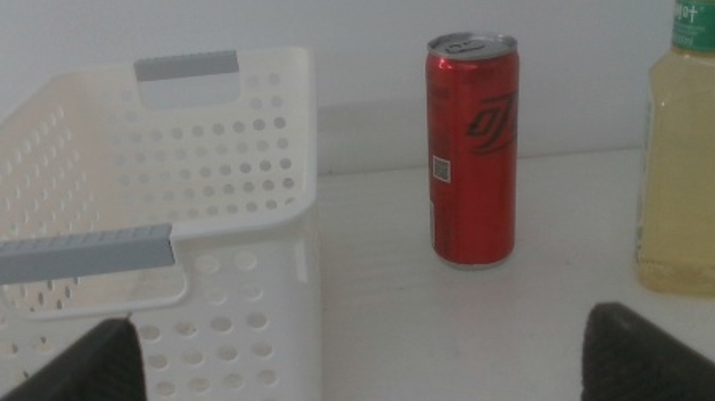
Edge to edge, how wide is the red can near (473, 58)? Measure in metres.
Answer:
0.054m
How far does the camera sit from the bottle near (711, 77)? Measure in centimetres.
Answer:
37.7cm
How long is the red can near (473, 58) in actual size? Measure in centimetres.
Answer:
15.5cm
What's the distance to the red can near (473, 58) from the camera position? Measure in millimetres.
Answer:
409mm
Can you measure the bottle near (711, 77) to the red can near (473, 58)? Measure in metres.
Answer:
0.122m
